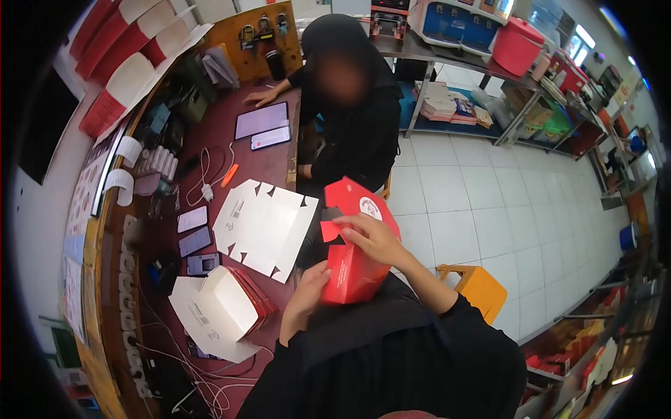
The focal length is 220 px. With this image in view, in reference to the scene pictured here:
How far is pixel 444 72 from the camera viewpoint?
200.1cm

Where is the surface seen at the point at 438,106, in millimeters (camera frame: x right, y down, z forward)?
(732, -840, 1387)

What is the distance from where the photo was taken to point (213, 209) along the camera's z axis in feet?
2.289

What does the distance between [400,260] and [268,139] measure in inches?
26.97

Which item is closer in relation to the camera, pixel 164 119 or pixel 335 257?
pixel 335 257

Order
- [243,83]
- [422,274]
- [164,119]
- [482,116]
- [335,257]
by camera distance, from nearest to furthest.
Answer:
[422,274] → [335,257] → [164,119] → [243,83] → [482,116]

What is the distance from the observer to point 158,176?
64.1cm

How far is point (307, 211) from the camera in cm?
68.5

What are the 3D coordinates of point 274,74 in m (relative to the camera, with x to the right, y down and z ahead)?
(-0.338, -0.693, 0.853)

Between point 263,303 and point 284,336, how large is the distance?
0.188 meters

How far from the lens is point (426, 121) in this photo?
1596 mm

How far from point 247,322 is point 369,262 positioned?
0.342 metres

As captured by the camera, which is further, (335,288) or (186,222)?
(186,222)

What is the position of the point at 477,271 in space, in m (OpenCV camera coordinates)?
(0.636, 0.266, 0.857)

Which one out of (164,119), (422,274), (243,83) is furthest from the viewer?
(243,83)

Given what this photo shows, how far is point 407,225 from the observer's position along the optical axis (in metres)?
1.535

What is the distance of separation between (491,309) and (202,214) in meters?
1.364

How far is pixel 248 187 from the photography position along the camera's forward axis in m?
0.717

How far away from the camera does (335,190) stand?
1.446 feet

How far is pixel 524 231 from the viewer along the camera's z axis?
136.5 centimetres

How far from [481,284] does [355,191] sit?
0.818 m

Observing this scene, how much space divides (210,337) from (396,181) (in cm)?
151.8
